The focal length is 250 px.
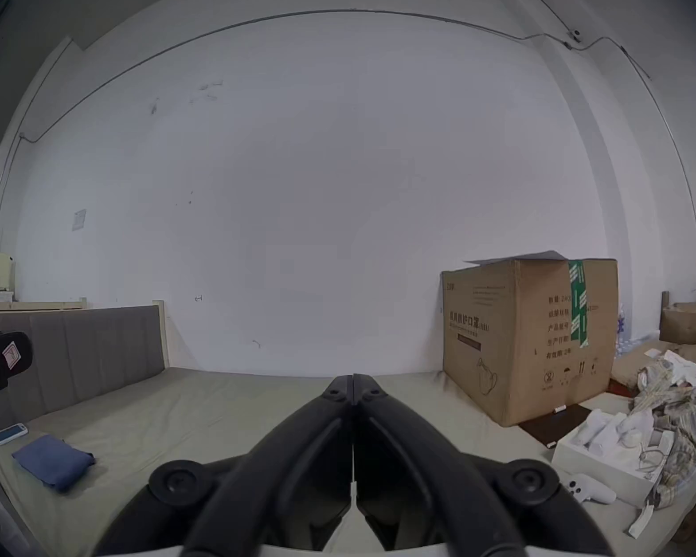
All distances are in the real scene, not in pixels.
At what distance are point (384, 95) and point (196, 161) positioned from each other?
118.8cm

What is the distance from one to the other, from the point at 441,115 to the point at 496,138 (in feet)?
1.210

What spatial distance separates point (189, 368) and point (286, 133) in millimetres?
1410

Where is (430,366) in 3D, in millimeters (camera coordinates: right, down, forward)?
(409, 441, 1167)

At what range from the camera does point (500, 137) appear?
119.8cm

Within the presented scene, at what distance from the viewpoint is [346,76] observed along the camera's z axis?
1.234 meters

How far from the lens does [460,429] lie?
0.594 m

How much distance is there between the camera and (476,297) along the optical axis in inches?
32.22

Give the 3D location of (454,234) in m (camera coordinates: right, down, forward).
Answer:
(0.538, -0.219, 1.186)

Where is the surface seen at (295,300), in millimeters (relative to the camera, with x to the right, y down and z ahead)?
(-252, 105, 1186)

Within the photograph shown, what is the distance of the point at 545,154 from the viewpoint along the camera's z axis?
3.899 feet

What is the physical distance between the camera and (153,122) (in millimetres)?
1250

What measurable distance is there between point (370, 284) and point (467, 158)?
0.897 m

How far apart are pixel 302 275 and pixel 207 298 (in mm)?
533

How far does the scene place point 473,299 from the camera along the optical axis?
83.9 cm

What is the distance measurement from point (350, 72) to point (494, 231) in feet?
4.258

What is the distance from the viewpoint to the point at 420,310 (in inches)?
46.44

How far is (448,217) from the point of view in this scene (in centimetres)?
118.9
